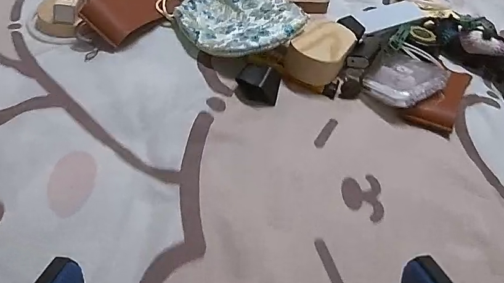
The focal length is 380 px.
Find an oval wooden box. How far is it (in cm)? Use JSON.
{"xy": [320, 53], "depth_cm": 27.7}
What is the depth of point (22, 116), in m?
0.229
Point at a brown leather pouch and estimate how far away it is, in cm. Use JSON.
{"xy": [119, 13], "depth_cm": 28.3}
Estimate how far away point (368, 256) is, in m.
0.205
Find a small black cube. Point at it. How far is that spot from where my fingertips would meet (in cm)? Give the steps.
Where the fingertips would meet: pixel (238, 250), depth ~ 13.1 cm
Small black cube: pixel (258, 83), depth ~ 26.8 cm
Forward = object depth - fingertip depth = 26.8 - 13.1 = 13.7 cm
Right of the fingertips ~ 1.4 cm
Down from the fingertips ~ -8.4 cm
Straight-line distance = sqrt(forward**2 + right**2 + down**2) = sqrt(13.7**2 + 1.4**2 + (-8.4)**2) = 16.1 cm
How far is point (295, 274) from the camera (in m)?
0.195
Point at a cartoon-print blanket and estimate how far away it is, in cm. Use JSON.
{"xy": [96, 173], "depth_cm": 21.4}
